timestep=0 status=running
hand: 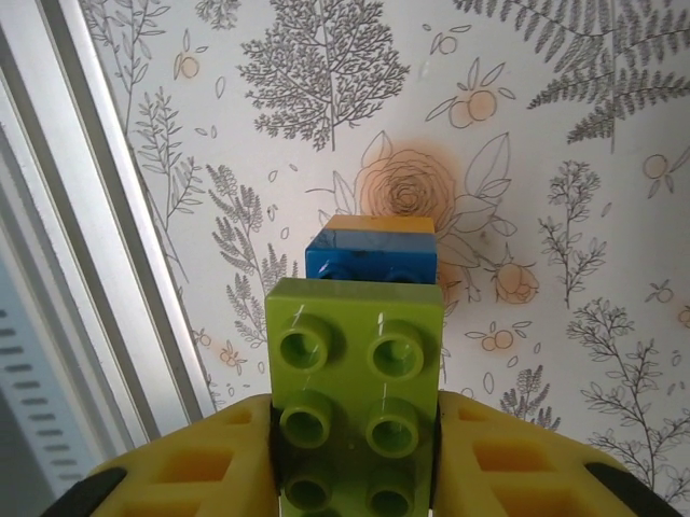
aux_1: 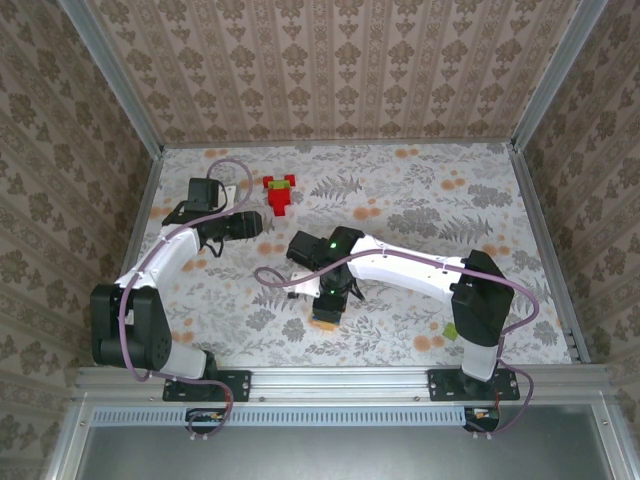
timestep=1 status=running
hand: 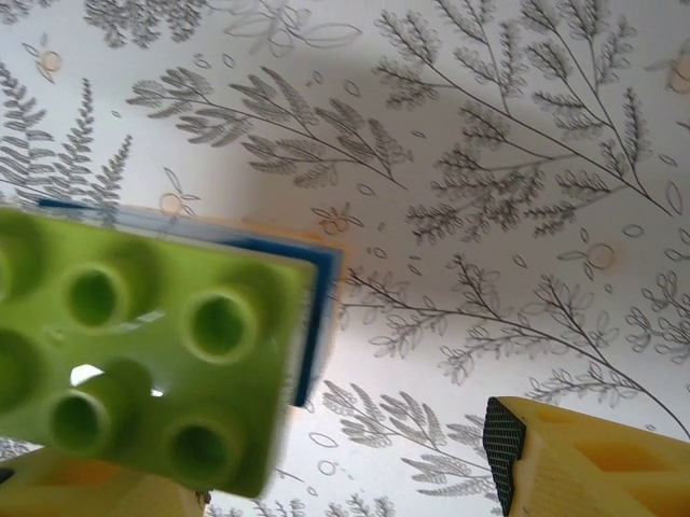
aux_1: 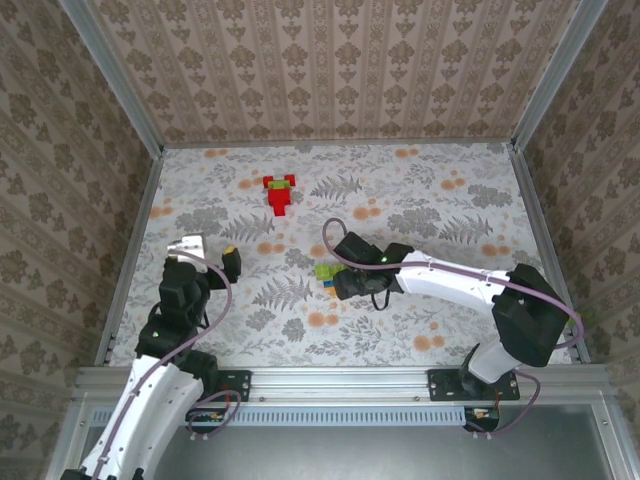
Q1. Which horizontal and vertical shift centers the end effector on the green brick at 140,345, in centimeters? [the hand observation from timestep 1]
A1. 2.9 cm left, 3.8 cm up.

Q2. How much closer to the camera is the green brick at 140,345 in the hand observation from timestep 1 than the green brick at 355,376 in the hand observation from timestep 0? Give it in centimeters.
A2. 2.4 cm.

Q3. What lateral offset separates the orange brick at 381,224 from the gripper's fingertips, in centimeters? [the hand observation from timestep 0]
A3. 0.9 cm right.

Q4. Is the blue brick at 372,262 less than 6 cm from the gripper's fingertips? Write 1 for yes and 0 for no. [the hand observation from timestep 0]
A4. 1

